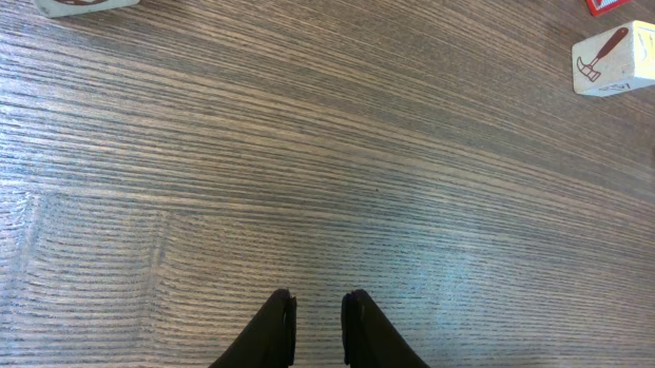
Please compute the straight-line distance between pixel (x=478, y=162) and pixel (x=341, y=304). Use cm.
10 cm

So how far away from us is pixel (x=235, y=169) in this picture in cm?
13 cm

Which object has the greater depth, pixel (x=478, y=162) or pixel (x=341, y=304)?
Pixel (x=478, y=162)

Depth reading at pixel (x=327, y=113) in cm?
14 cm

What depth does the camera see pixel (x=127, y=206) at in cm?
11 cm

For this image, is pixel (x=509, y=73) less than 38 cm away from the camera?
Yep

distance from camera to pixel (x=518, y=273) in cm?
18 cm

